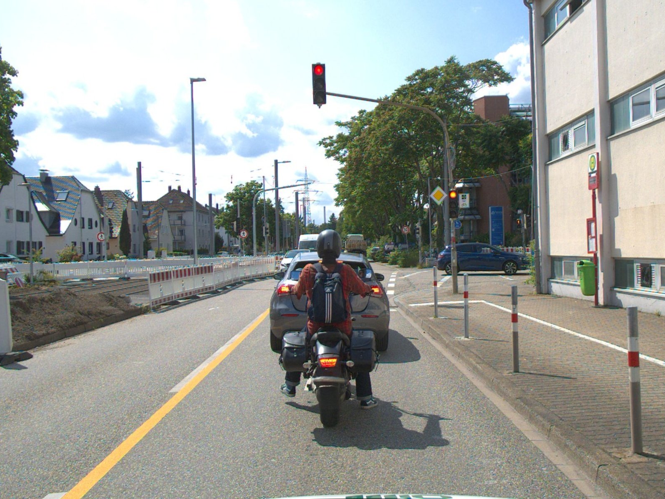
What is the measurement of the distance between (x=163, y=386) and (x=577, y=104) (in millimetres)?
12518

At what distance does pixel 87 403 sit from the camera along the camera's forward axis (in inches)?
276

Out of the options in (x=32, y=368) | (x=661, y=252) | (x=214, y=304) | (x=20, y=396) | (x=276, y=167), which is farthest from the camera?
(x=276, y=167)

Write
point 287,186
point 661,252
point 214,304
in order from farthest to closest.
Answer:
point 287,186
point 214,304
point 661,252

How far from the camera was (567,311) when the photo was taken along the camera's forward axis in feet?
44.7

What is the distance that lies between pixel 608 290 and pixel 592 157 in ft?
9.15

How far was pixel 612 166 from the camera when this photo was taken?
46.5 ft

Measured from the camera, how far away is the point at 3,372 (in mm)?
9513

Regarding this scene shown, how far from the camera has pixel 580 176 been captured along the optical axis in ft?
52.8

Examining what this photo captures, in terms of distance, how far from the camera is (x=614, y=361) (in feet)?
26.0

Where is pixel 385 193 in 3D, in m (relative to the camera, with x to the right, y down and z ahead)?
(5.98, -5.90, 74.82)

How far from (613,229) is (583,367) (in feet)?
24.8

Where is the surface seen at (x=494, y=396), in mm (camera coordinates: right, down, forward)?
(1715, 1480, 7026)

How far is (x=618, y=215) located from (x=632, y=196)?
0.75 metres

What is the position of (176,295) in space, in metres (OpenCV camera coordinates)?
(-4.87, 1.38, 21.30)

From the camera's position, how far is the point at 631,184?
13276 millimetres

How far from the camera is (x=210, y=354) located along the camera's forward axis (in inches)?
385

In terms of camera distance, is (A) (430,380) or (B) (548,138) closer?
(A) (430,380)

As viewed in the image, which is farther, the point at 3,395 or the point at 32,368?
the point at 32,368

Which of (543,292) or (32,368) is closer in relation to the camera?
(32,368)

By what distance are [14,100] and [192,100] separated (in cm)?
690

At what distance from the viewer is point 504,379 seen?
287 inches

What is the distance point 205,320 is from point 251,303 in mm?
4605
